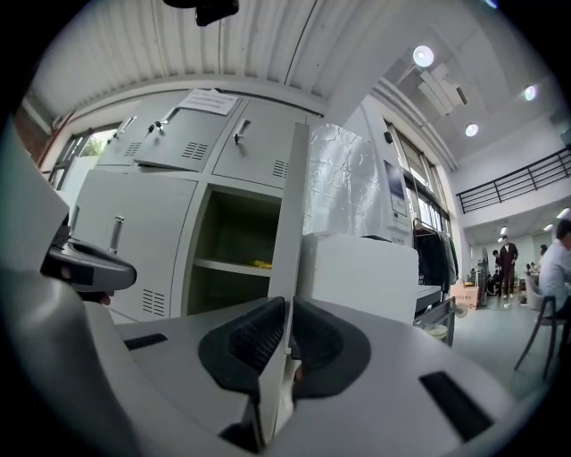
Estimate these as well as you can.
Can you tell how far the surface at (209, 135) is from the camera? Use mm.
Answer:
About 361 mm
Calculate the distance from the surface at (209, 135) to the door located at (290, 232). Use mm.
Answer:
About 485 mm
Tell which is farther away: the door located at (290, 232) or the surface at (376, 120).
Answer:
The surface at (376, 120)
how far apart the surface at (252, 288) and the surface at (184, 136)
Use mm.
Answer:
About 733 mm
